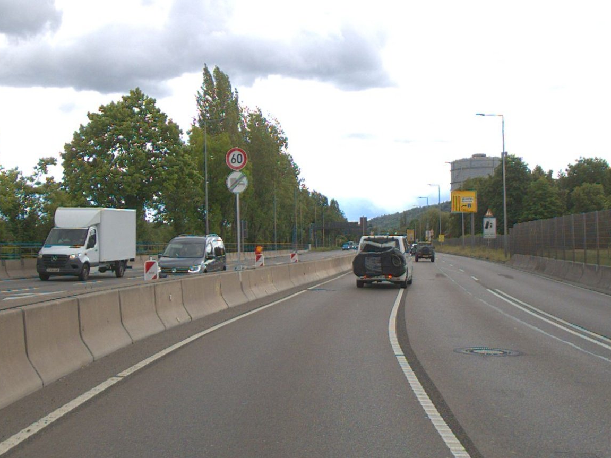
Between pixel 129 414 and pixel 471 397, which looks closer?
pixel 129 414

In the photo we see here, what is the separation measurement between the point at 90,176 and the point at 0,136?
49.4ft

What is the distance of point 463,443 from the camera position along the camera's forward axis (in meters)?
6.86

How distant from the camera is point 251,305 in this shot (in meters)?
21.4

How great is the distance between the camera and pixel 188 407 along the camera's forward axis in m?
8.07

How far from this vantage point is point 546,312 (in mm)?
21131

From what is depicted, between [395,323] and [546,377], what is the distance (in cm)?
692

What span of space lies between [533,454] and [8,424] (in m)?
4.31

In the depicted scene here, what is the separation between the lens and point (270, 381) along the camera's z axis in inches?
385

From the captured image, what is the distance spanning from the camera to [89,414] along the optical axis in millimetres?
7634

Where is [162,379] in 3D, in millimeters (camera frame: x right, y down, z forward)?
(-1641, 1642, 9756)

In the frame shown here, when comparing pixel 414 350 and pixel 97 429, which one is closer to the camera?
pixel 97 429

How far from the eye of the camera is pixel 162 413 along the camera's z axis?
7.74 metres

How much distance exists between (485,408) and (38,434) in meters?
4.29

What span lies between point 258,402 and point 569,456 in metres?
3.15

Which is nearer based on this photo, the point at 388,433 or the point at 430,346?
the point at 388,433

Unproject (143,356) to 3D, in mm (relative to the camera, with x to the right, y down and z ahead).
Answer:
(-2201, 1648, 11525)

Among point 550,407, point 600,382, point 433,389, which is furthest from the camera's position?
point 600,382

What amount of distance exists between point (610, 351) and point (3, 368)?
9.38m

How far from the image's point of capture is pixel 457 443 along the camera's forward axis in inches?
270

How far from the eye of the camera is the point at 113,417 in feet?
24.8

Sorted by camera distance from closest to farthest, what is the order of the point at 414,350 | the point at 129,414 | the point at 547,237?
the point at 129,414, the point at 414,350, the point at 547,237

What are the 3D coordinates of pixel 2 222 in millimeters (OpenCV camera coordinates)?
(-14841, -326, 41611)
